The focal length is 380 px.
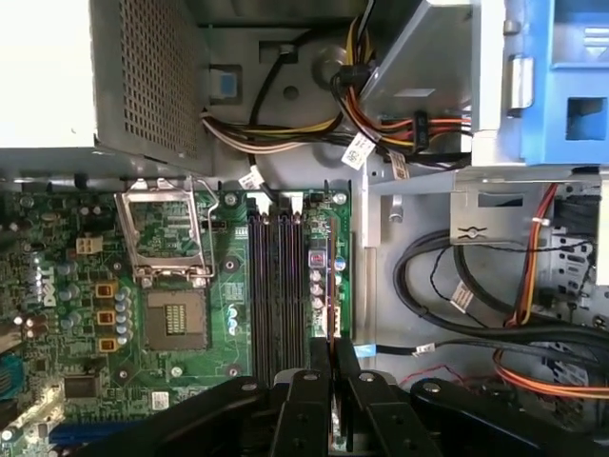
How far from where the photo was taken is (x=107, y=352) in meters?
0.252

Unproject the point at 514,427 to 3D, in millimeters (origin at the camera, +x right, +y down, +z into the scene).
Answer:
(48, 45, 86)

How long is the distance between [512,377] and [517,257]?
84mm

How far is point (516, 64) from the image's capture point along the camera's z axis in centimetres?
10.1

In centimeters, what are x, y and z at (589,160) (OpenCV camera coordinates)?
(7.4, -1.9, 9.7)

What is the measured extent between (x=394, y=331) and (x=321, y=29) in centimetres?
21.4

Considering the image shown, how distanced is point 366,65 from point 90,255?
20.7 cm

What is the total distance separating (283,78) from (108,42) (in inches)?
6.06

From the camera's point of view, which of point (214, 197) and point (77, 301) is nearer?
point (214, 197)

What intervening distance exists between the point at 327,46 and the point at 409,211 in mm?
125

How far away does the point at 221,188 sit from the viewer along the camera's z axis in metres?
0.255

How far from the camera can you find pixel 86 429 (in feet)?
0.825

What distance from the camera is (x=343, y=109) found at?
19.5 centimetres

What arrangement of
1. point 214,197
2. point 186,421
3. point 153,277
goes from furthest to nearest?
1. point 153,277
2. point 214,197
3. point 186,421

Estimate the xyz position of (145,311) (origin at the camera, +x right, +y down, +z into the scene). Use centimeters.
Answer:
(-10.7, 5.3, 25.0)

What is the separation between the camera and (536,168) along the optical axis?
10.6 cm

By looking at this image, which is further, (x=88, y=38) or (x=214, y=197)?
(x=214, y=197)

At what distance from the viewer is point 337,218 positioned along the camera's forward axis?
251 mm

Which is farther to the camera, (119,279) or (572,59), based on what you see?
(119,279)

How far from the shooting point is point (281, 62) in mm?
248

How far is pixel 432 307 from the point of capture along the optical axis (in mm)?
271

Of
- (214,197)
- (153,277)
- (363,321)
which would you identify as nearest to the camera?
(214,197)

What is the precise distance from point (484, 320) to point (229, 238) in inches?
7.46
